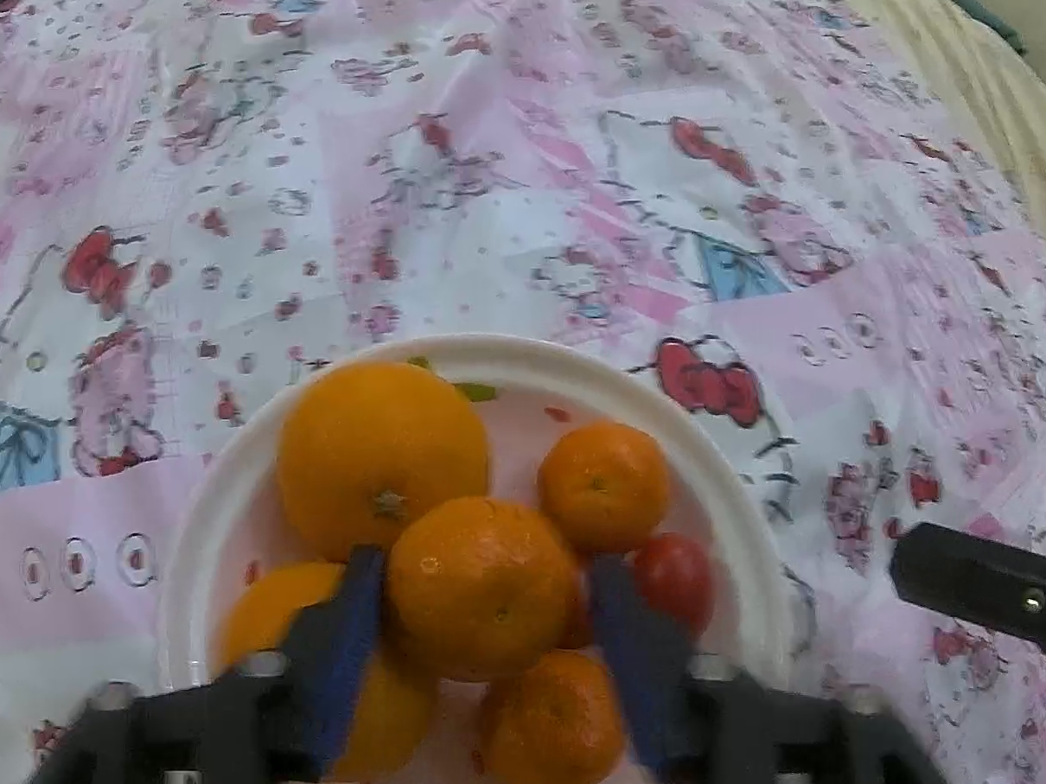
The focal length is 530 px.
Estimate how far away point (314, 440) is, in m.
0.136
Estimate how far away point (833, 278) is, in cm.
22.1
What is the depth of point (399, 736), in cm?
11.5
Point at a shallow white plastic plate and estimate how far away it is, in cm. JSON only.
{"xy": [713, 484], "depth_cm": 17.2}
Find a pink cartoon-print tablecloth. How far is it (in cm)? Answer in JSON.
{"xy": [482, 162], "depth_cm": 23.5}
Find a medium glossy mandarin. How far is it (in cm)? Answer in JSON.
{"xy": [482, 588], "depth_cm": 9.9}
